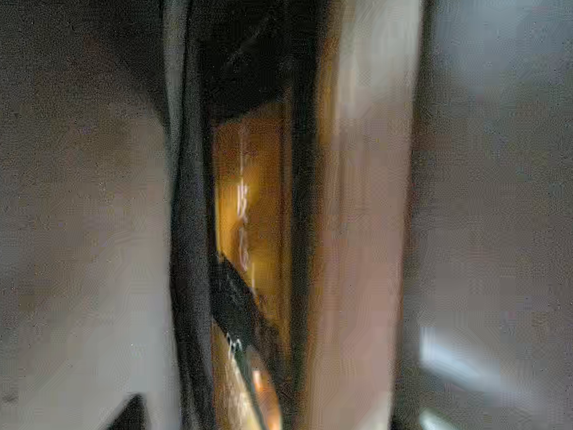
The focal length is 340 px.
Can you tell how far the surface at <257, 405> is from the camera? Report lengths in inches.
About 3.6 inches from the camera.

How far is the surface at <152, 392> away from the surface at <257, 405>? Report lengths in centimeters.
About 9.6 centimeters.

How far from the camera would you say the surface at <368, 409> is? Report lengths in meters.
Close to 0.070 meters.

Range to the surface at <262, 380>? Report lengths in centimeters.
About 8.7 centimeters.

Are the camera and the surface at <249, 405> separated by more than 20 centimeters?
nope

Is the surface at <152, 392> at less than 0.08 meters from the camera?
nope

